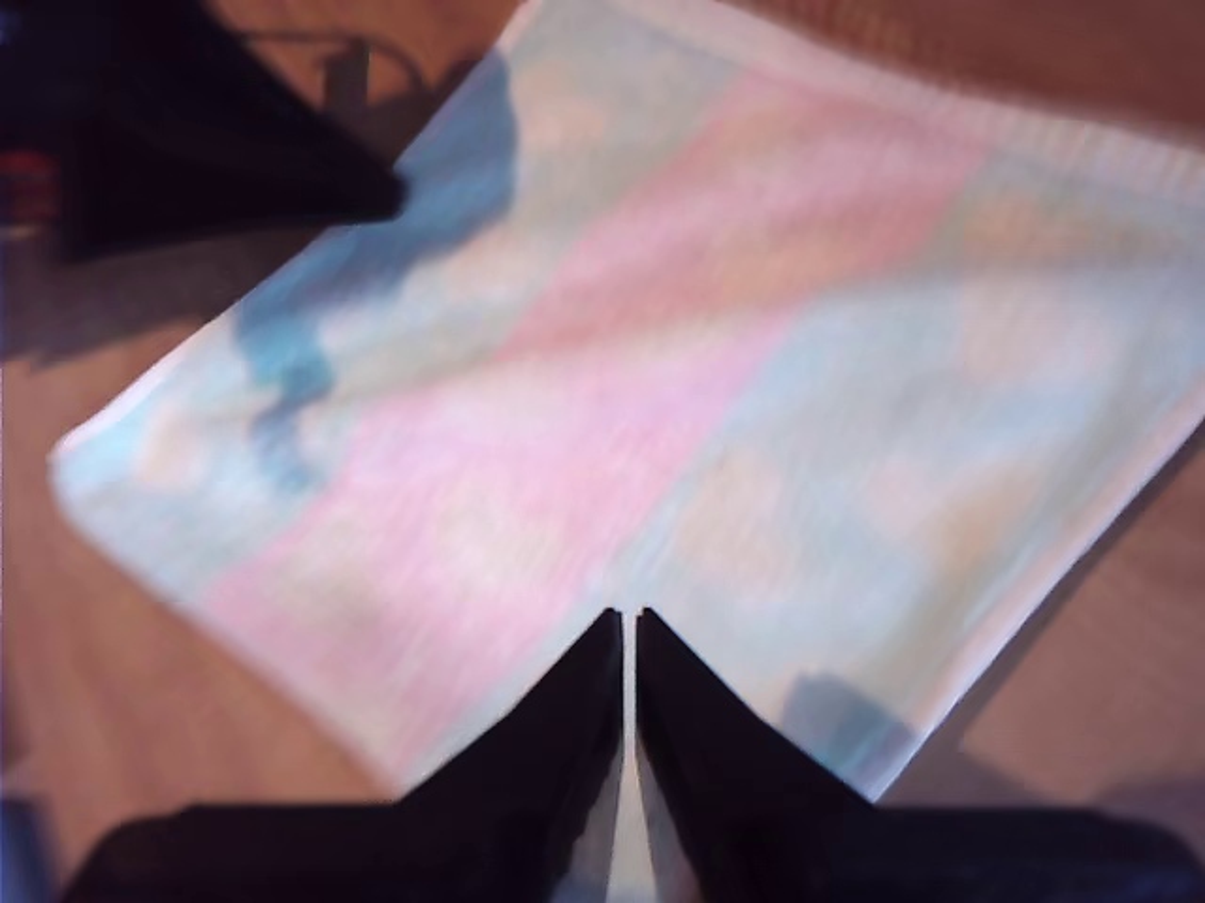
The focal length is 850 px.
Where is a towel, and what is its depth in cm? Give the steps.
Location: (714, 375)
Edge pixels: (356, 751), (929, 87)
Span in pixels = sqrt((929 - 356)**2 + (751 - 87)**2) = 877 px
True span ~ 23.6 cm
Depth = focal length * true span / span in pixels = 850 * 23.6 / 877 = 22.9 cm
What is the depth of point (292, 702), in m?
0.224
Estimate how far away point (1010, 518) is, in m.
0.192
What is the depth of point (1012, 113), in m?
0.230
